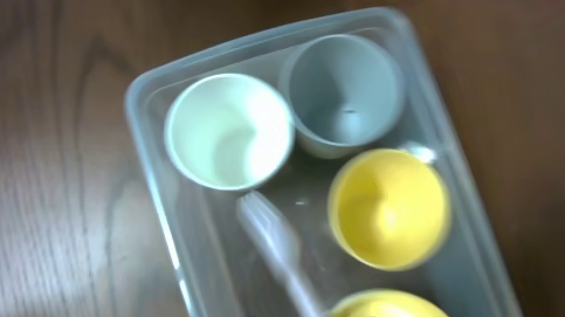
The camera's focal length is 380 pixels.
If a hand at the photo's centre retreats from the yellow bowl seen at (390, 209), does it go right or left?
left
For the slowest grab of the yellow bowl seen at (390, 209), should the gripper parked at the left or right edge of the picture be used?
left
